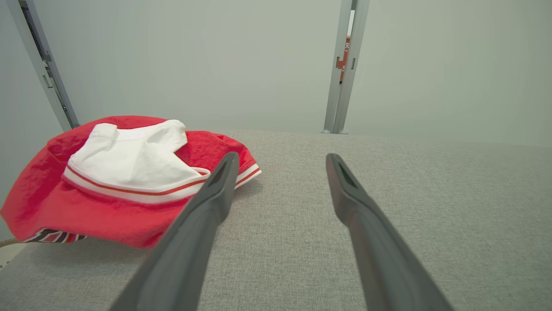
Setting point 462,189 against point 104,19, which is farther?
point 104,19

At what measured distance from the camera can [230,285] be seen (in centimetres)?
19.3

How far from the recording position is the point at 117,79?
2.359ft

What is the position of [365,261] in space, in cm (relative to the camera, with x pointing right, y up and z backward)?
(2.8, -3.5, -6.4)

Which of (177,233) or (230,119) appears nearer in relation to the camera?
(177,233)

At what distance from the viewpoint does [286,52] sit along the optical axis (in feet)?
2.199

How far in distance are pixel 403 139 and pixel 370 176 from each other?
199 mm

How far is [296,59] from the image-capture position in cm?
68.0

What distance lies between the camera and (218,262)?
0.690 ft

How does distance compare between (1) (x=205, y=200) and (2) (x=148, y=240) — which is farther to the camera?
(2) (x=148, y=240)

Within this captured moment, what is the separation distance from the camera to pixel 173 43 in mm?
663

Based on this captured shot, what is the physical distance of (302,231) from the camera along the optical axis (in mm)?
241

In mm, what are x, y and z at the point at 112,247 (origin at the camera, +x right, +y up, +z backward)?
(-177, -106, -221)

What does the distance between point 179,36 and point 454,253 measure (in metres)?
0.810

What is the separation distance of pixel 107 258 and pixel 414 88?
0.878 metres

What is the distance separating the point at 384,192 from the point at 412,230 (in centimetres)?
6.3

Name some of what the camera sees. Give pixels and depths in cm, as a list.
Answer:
- garment (120, 185): 19.8 cm

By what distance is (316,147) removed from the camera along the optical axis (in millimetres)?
409
